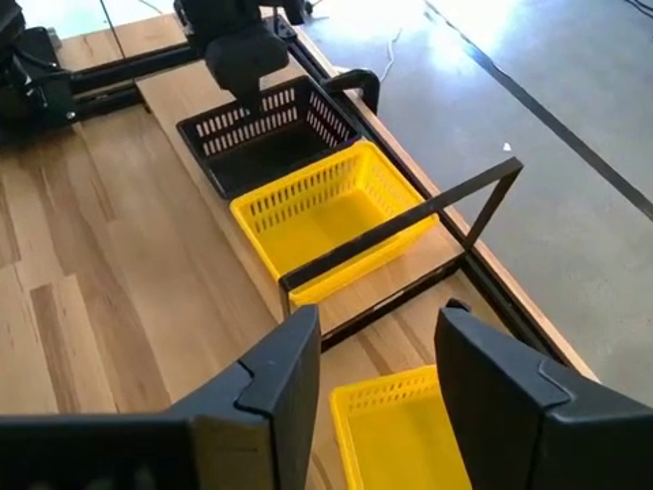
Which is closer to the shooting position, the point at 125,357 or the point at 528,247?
the point at 125,357

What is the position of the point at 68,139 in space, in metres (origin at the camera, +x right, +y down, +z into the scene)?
(-0.330, -0.135, 0.572)

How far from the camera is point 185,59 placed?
64.2 centimetres

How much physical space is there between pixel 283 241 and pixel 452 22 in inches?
91.43

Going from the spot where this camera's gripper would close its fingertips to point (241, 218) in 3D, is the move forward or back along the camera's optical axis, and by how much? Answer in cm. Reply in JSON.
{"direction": "forward", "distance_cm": 28.0}

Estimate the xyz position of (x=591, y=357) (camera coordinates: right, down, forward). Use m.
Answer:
(0.822, 0.348, 1.334)

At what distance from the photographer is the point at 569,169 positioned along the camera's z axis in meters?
1.762

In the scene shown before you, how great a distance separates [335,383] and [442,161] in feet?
4.920

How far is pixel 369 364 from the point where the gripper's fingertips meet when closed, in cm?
33.4

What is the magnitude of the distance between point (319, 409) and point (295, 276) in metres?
0.186

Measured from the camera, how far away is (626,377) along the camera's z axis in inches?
51.18

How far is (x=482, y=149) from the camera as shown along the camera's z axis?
1.810m

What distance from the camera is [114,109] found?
602 mm

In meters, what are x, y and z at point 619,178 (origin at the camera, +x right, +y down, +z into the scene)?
(1.192, -0.269, 1.743)

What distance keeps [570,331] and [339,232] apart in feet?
4.054

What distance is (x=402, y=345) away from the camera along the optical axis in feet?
1.436

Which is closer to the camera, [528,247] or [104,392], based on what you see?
[104,392]

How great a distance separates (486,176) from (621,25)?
9.196ft

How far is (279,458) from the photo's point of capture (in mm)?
62

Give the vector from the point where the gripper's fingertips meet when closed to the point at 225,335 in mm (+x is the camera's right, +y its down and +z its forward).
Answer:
(-114, 71, 329)

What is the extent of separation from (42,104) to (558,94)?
6.966 feet

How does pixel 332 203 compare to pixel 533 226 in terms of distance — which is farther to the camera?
pixel 533 226

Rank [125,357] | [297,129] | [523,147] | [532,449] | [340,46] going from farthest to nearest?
1. [340,46]
2. [523,147]
3. [297,129]
4. [125,357]
5. [532,449]

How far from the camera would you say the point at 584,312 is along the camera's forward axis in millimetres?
1417

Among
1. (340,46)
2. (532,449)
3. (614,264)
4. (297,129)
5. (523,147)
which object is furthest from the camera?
(340,46)

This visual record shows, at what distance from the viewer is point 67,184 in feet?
1.745

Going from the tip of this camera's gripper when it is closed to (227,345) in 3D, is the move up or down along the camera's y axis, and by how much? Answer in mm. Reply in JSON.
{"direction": "down", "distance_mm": 79}
